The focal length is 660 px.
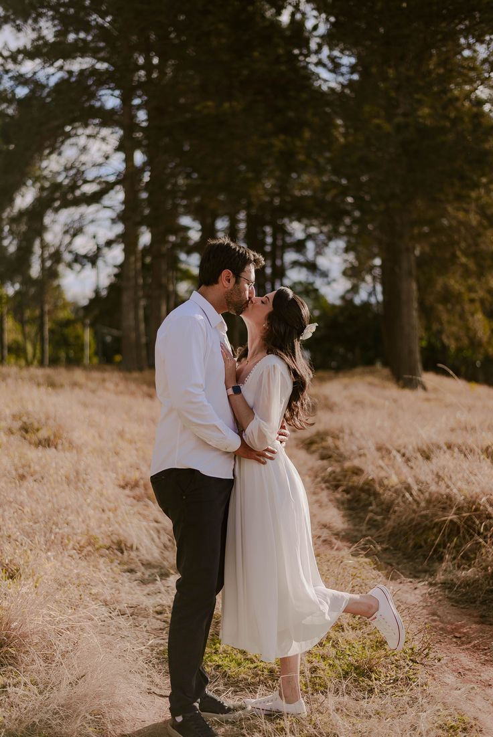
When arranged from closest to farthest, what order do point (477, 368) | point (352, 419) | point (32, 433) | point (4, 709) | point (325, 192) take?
point (4, 709)
point (32, 433)
point (352, 419)
point (325, 192)
point (477, 368)

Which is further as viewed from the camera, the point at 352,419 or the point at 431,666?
the point at 352,419

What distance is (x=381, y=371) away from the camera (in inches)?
872

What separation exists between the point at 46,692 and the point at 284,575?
1342 millimetres

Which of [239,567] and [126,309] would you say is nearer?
[239,567]

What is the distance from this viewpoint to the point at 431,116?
43.3 feet

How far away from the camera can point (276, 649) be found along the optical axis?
11.1 ft

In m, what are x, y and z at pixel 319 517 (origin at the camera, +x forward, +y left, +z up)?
(6.60, -0.73, -1.50)

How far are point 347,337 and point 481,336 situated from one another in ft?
42.6

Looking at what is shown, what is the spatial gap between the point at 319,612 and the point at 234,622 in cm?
44

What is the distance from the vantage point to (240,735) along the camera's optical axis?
338 centimetres

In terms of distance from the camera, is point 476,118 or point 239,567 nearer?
point 239,567

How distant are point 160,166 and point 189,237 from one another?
387 cm

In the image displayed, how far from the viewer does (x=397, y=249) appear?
17.3 meters

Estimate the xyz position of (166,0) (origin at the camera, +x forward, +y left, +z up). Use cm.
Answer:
(1284, 156, 718)

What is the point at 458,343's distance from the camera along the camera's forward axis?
24.1m

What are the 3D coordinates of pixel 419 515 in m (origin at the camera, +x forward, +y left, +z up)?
(6.08, -1.60, -1.35)

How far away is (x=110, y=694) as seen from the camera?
3455 millimetres

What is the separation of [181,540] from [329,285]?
1005 inches

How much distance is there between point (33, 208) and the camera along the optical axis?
51.1ft

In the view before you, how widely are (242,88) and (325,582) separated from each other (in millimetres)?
12450

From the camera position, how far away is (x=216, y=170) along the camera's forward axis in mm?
14977

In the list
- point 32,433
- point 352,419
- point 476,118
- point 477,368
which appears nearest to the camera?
point 32,433
